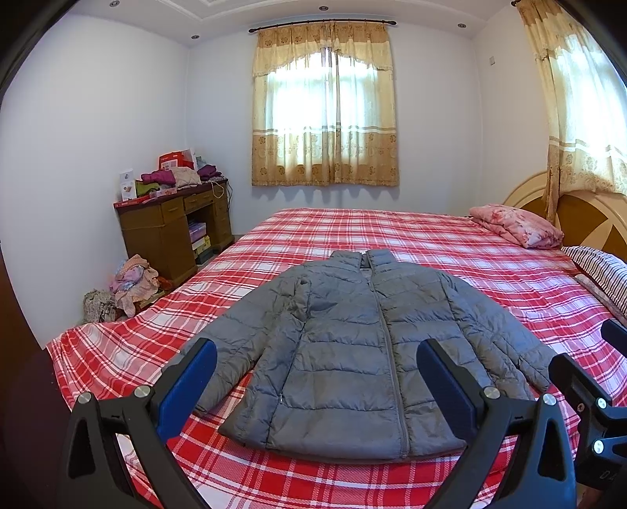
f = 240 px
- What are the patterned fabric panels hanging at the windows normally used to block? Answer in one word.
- Light
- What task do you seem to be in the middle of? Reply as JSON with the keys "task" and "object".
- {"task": "folding clothing", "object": "grey puffer jacket"}
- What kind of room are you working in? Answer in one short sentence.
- I'm in a bedroom with white walls and curtained windows.
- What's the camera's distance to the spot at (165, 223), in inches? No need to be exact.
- 63 inches
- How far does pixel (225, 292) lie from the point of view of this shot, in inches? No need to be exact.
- 26 inches
